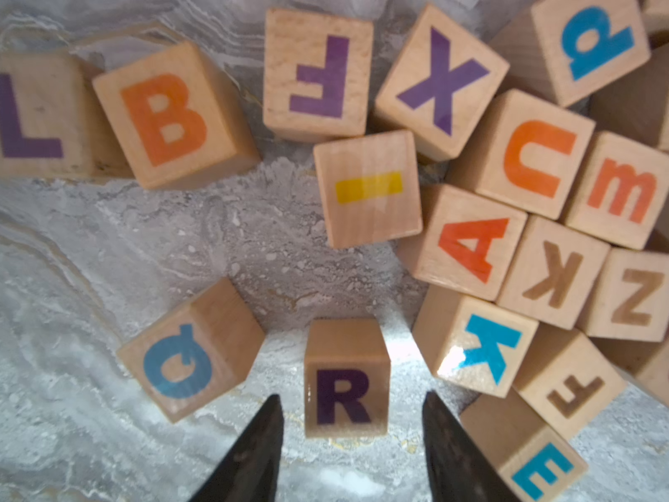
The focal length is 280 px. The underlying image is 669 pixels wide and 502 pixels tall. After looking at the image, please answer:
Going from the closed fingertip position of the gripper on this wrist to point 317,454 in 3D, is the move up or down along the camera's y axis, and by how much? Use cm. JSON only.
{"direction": "down", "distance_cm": 4.1}

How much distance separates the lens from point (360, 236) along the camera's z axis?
8.6 cm

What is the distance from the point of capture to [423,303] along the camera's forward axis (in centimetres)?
11.7

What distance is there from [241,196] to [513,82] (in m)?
0.105

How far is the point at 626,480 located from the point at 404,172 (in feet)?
0.656

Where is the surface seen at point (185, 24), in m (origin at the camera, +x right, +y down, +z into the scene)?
(-0.052, -0.074, 0.102)

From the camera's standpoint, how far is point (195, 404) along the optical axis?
97 millimetres

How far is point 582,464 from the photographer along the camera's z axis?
102 mm

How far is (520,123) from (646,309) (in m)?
0.077

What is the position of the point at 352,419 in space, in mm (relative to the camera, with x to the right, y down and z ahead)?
(7, 54, 97)

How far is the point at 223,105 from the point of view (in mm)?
84

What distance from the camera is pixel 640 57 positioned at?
0.246ft

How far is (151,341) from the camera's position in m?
0.093

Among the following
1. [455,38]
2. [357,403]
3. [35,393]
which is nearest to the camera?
[455,38]

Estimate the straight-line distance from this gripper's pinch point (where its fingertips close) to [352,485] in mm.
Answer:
74

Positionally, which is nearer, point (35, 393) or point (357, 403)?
point (357, 403)

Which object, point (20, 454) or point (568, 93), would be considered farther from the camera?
point (20, 454)

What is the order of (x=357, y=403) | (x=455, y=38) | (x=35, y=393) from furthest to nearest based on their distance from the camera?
(x=35, y=393) → (x=357, y=403) → (x=455, y=38)

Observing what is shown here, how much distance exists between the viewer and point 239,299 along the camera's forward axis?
0.117 meters

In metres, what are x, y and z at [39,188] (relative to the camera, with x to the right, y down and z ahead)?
(-0.110, -0.022, 0.113)

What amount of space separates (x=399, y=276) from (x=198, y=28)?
0.114m

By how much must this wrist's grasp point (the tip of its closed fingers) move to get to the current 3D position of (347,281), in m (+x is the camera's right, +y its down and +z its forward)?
(-0.001, -0.037, 0.024)

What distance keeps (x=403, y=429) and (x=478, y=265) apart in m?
0.089

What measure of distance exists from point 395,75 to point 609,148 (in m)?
0.069

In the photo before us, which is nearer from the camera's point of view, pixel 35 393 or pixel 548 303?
pixel 548 303

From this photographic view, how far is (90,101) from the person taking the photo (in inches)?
3.20

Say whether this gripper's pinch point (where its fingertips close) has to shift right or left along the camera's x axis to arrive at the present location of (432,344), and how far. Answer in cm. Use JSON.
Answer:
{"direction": "right", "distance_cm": 2.9}
